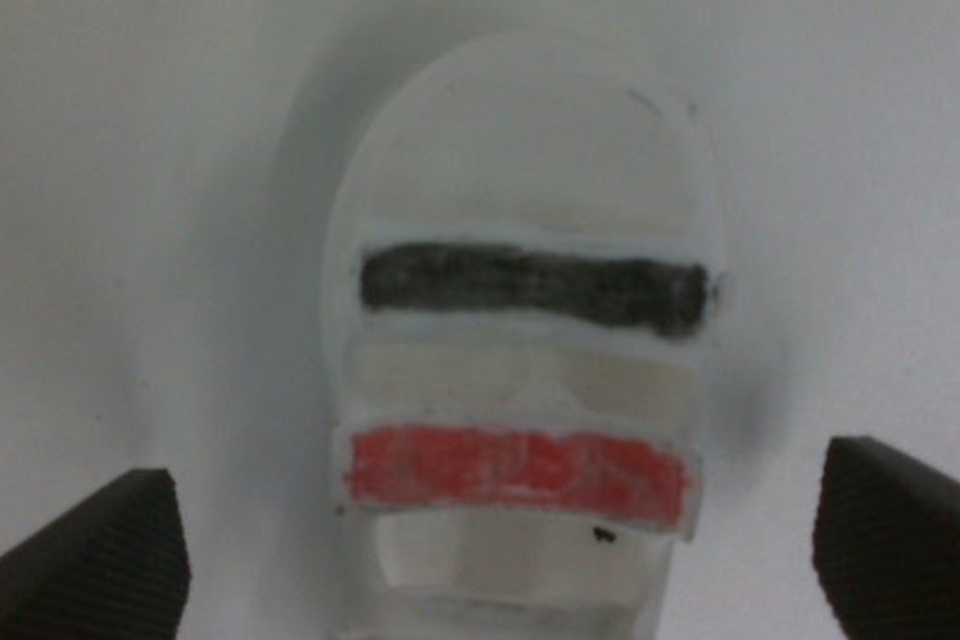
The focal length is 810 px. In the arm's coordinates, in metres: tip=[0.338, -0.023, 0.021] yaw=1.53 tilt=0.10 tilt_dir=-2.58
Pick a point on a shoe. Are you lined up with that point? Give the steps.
Shoe: at (520, 354)
Where the gripper would land: (496, 516)
Error right in the image: about 0.004 m
Error up in the image: about 0.031 m
Image right, in the arm's axes = (cos(yaw), sin(yaw)) = (cos(1.53), sin(1.53)) = (0.041, 0.999)
Image up, in the arm's axes = (-sin(yaw), cos(yaw)) = (-0.999, 0.041)
Move = error right * image right + error up * image up = 0.004 * (0.041, 0.999) + 0.031 * (-0.999, 0.041) = (-0.031, 0.005) m
Goal = tip + move = (0.338, -0.023) + (-0.031, 0.005) = (0.307, -0.018) m
Distance to move = sqrt((-0.031)^2 + 0.005^2) = 0.031 m
Lined up (within 0.02 m)? 0.031 >= 0.02, so no
